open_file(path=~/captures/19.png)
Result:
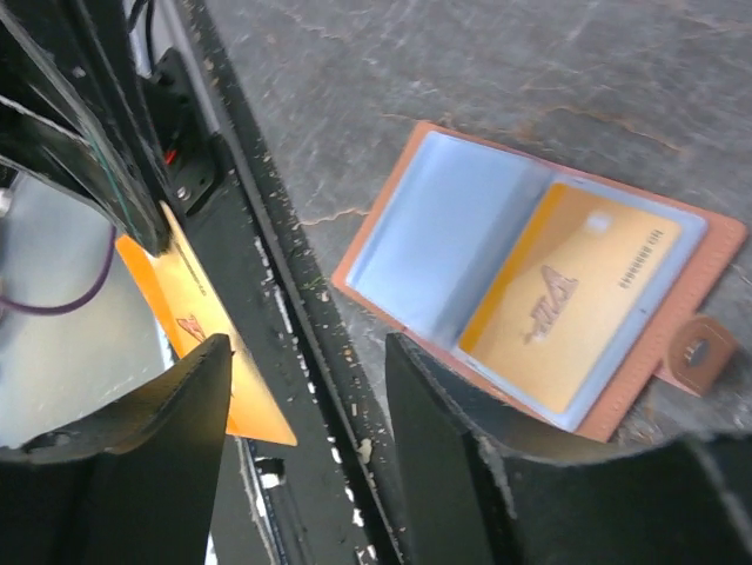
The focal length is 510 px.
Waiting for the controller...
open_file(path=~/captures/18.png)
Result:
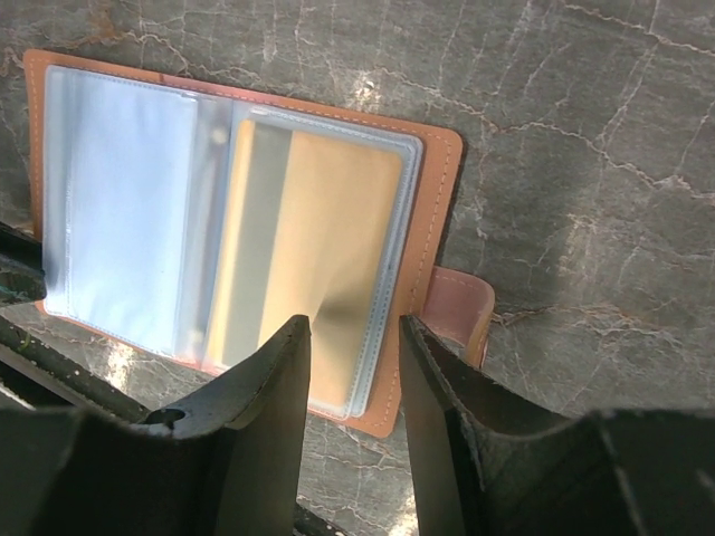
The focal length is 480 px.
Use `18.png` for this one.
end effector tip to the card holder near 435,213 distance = 42 mm
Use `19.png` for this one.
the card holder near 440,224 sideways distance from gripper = 65 mm to the right
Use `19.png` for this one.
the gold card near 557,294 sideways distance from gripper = 103 mm to the right
